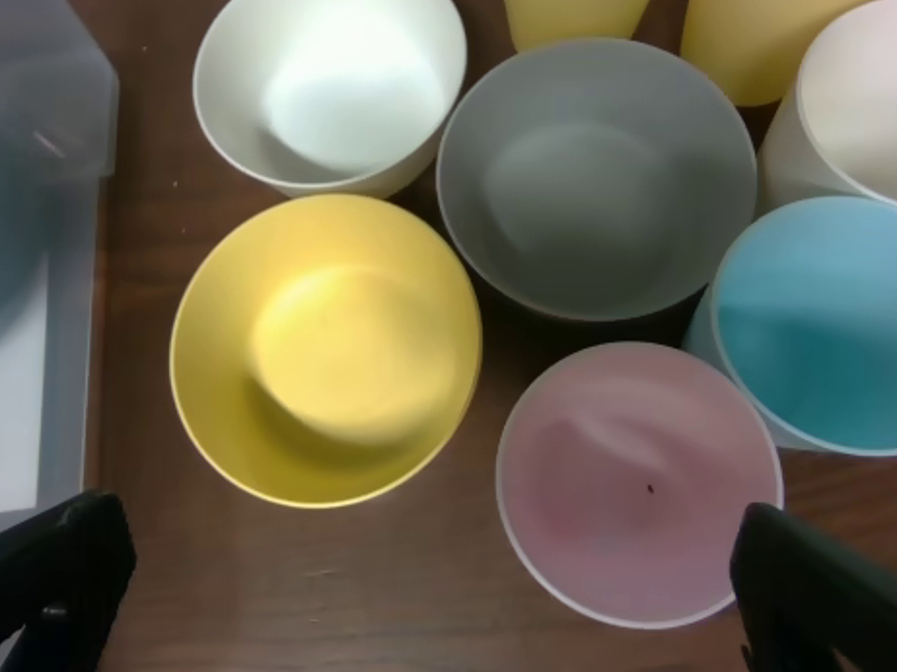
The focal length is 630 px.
Project the fingertip-to-pink cup @ column 637, row 458 vector onto the approach axis: how long is it? Reply in plain English.
Estimated 132 millimetres.
how far left right up down to get on the white cup @ column 331, row 65
Reply in plain English.
Roughly 47 millimetres to the left and 55 millimetres up.
Distance, please: fingertips to the light blue cup @ column 849, row 328. Reply in plain English.
Estimated at 211 millimetres.
Would the tool's pointing direction hit within 33 millimetres of the yellow bowl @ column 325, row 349?
nope
